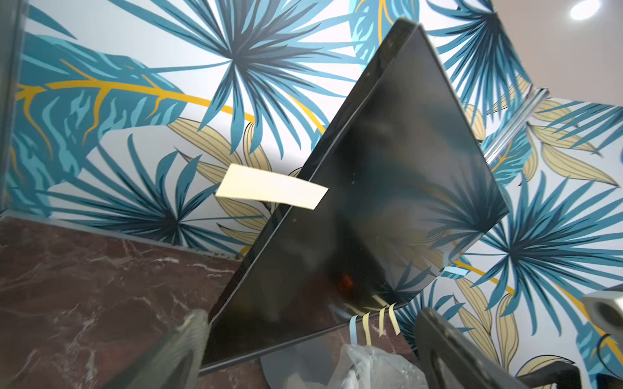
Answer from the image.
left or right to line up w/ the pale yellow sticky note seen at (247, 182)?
Easy: left.
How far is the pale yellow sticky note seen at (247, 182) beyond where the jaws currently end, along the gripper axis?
Something like 42 mm.
